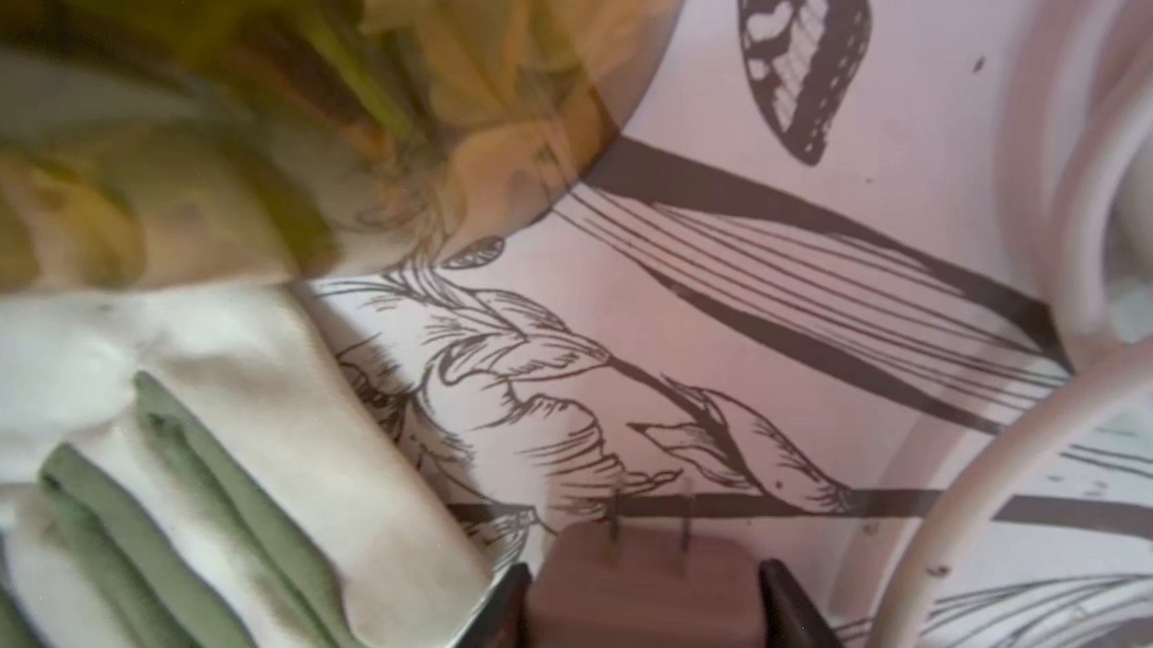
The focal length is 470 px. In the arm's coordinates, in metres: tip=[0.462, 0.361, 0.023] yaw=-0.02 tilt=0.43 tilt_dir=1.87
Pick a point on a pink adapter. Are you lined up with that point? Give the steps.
Pink adapter: at (640, 625)
Spot straight below the gripper: (648, 591)
Error right in the image ≈ 0.001 m
Error up in the image ≈ 0.005 m (as if seen from straight overhead; perspective puts the point's pixel below the landing spot)
Image right, in the arm's axes = (cos(yaw), sin(yaw)) = (cos(-0.02), sin(-0.02)) = (1.000, -0.020)
Image up, in the arm's axes = (-sin(yaw), cos(yaw)) = (0.020, 1.000)
Move = error right × image right + error up × image up = 0.001 × (1.000, -0.020) + 0.005 × (0.020, 1.000) = (0.001, 0.005) m
New position = tip + move = (0.462, 0.361) + (0.001, 0.005) = (0.463, 0.366) m
Distance to move = √(0.001² + 0.005²) = 0.005 m
Lined up (within 0.02 m)? 0.005 < 0.02, so yes
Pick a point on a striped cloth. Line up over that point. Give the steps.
Striped cloth: at (208, 465)
Spot straight below the gripper: (648, 591)
Error right in the image ≈ -0.093 m
Error up in the image ≈ 0.022 m
Image right, in the arm's axes = (cos(yaw), sin(yaw)) = (cos(-0.02), sin(-0.02)) = (1.000, -0.020)
Image up, in the arm's axes = (-sin(yaw), cos(yaw)) = (0.020, 1.000)
Move = error right × image right + error up × image up = -0.093 × (1.000, -0.020) + 0.022 × (0.020, 1.000) = (-0.093, 0.024) m
New position = tip + move = (0.462, 0.361) + (-0.093, 0.024) = (0.369, 0.385) m
Distance to move = √((-0.093)² + 0.024²) = 0.096 m
Lined up to begin with (within 0.02 m)? 0.096 ≥ 0.02, so no
